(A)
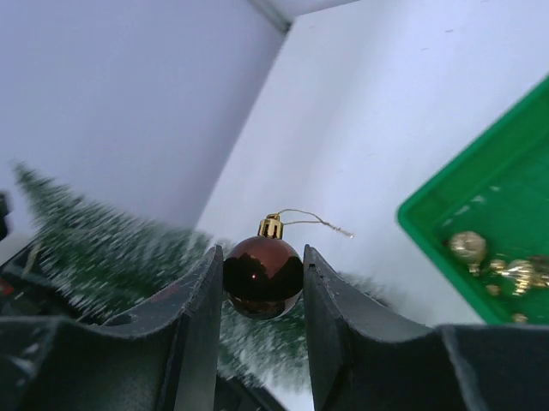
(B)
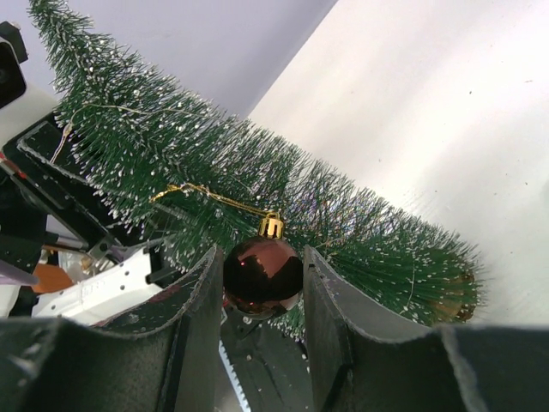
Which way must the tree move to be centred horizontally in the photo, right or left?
Right.
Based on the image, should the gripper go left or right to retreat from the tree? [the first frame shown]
Right.
